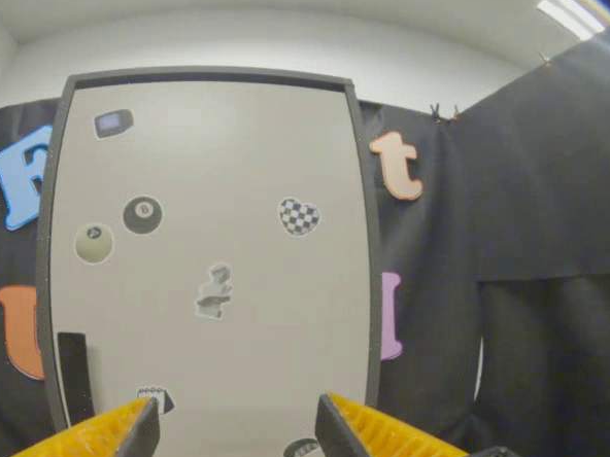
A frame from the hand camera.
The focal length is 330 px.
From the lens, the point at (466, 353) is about 90 cm away.
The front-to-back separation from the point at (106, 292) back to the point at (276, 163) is 7 cm.
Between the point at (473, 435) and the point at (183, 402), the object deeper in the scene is the point at (473, 435).
